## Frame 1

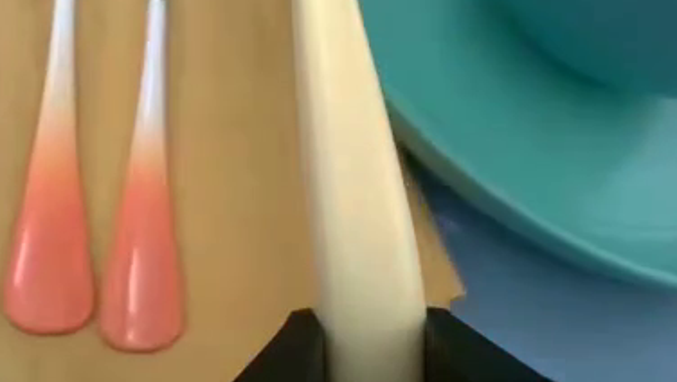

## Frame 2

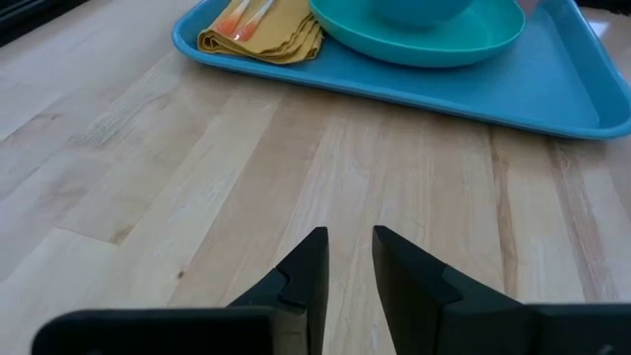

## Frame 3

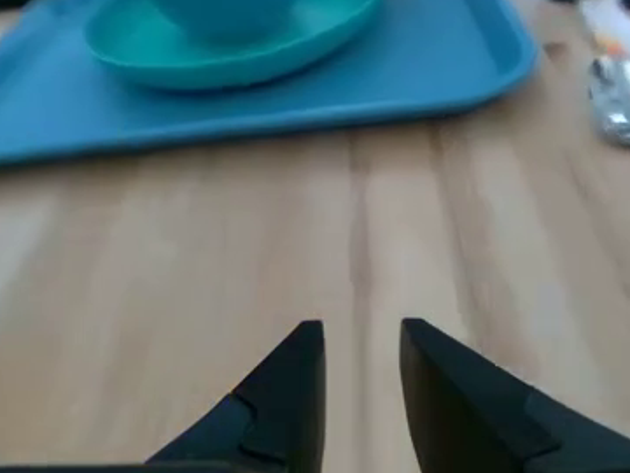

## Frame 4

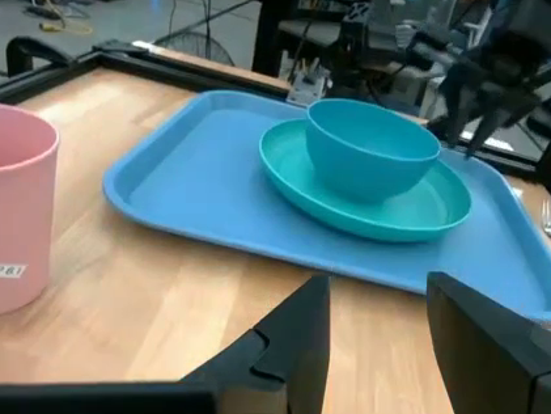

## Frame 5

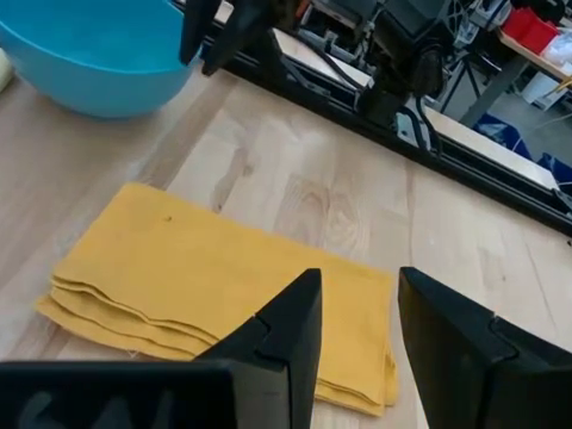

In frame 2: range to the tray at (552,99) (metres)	0.316
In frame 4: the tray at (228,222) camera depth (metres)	0.406
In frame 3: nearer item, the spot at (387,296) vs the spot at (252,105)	spot at (387,296)
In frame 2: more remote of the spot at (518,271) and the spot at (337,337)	spot at (518,271)
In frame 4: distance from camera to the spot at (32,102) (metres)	0.547
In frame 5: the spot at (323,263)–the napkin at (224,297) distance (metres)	0.089
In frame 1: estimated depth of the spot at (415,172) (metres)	0.195
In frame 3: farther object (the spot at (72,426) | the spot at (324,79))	spot at (324,79)
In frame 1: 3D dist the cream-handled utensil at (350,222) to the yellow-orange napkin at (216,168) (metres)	0.074
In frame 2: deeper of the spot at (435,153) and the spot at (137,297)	spot at (435,153)
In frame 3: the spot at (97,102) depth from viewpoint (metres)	0.448
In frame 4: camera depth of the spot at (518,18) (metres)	0.332
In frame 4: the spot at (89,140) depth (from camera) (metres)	0.497
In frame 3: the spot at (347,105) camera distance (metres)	0.386
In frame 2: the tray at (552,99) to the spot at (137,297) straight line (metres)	0.392
